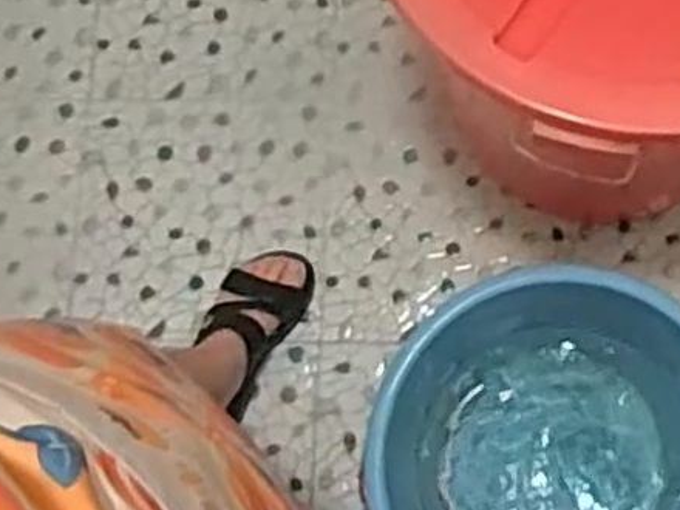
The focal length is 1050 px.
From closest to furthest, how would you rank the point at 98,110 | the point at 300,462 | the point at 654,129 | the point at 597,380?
the point at 654,129, the point at 597,380, the point at 300,462, the point at 98,110

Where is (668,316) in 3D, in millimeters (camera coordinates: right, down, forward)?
(297, 55, 920)

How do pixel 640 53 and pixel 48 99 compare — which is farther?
pixel 48 99

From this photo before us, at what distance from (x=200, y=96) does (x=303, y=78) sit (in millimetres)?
129

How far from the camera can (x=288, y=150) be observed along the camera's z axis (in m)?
1.312

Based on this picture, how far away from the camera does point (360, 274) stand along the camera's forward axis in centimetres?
126.2

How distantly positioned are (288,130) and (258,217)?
115 mm

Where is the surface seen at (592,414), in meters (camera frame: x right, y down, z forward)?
(0.273, 0.174, 1.112)

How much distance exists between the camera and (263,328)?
48.25 inches

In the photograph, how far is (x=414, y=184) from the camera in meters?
1.269

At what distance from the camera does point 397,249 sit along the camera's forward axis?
4.131ft

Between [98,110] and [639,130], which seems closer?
[639,130]

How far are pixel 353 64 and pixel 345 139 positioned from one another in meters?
0.102

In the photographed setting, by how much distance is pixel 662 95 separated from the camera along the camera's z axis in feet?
2.499

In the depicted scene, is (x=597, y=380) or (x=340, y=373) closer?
(x=597, y=380)

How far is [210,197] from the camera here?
1.307m

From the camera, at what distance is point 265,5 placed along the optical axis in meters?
1.367

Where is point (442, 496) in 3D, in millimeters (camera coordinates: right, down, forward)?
(106, 250, 1076)

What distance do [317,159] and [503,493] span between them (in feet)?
1.534

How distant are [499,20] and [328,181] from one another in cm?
50.7

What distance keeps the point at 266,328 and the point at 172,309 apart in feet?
0.418

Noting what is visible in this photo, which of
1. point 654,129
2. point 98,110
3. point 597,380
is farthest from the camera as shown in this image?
point 98,110

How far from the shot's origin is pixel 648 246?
48.10 inches
